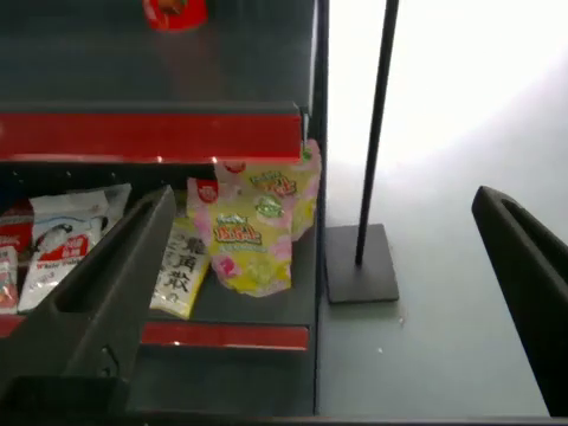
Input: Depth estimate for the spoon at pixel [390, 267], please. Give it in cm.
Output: not in frame
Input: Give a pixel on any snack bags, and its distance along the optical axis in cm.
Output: [252, 224], 58.1 cm
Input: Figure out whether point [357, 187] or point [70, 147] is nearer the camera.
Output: point [70, 147]
